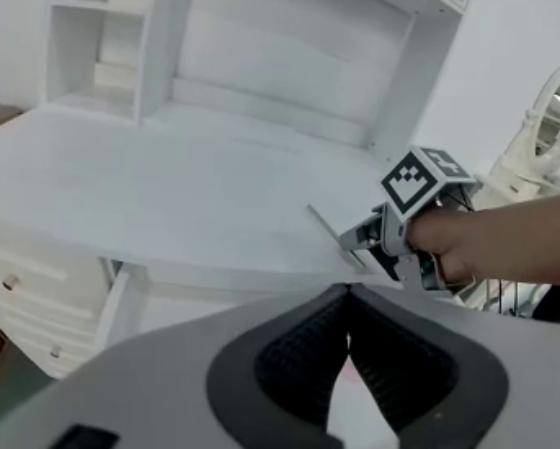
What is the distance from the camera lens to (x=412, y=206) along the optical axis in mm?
226

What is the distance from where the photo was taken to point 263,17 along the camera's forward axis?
22.40 inches

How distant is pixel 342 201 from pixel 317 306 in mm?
432

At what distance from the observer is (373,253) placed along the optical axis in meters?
0.311

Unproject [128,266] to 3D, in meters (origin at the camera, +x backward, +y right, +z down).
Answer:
(-0.336, -0.207, 0.064)

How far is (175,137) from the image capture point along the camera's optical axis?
0.538 metres

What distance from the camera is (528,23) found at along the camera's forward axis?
479mm

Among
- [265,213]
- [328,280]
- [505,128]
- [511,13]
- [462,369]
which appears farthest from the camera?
[505,128]

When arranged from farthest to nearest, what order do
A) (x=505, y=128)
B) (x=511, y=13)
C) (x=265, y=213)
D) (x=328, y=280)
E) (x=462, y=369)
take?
1. (x=505, y=128)
2. (x=511, y=13)
3. (x=265, y=213)
4. (x=328, y=280)
5. (x=462, y=369)

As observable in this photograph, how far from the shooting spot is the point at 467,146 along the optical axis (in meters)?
0.892

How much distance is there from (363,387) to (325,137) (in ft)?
2.364

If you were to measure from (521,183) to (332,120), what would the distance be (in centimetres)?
103.9

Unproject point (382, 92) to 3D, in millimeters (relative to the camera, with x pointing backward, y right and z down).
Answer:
(-717, 346, -456)

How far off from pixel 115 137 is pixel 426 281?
1.977 feet

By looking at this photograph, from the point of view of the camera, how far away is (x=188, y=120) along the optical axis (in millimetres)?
628

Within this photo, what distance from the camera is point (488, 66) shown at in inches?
25.04

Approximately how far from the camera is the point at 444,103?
0.752m

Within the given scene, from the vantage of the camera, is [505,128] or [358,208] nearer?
[358,208]

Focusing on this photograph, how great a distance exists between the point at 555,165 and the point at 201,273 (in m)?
2.060

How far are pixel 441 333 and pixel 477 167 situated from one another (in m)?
1.361

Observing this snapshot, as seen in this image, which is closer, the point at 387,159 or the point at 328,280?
the point at 328,280

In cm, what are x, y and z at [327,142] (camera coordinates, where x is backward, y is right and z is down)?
(-76.9, 15.0, -26.6)

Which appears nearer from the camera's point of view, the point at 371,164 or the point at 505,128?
the point at 371,164
